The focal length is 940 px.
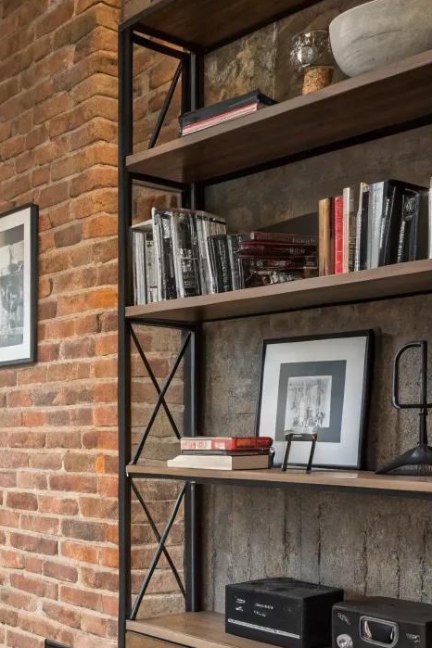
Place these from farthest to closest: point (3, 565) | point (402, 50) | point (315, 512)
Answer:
point (3, 565), point (315, 512), point (402, 50)

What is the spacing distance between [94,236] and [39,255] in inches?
13.2

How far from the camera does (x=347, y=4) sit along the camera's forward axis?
255cm

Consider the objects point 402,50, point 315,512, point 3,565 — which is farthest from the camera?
point 3,565

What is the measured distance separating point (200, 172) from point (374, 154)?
0.58m

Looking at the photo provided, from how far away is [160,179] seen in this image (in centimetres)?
285

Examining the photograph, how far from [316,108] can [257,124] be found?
0.18 metres

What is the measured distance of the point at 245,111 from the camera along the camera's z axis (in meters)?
2.42

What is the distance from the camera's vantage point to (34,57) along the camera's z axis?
3374 mm

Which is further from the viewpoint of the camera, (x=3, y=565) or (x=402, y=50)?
(x=3, y=565)

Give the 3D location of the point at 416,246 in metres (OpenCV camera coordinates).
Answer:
(0.43, -0.17, 2.11)

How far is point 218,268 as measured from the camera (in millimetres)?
2532

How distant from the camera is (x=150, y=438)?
2961 millimetres

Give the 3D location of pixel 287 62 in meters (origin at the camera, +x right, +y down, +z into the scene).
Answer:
(0.20, -0.73, 2.69)

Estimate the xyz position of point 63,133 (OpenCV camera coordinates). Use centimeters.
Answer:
(-52, -65, 321)

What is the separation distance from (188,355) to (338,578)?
837 millimetres

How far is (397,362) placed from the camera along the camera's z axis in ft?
7.63

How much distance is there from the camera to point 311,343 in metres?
2.56

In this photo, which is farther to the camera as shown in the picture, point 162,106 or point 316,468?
point 162,106

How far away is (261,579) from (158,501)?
0.52 metres

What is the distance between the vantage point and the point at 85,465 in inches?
120

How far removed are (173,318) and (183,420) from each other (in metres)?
0.38

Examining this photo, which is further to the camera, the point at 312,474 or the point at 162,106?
the point at 162,106
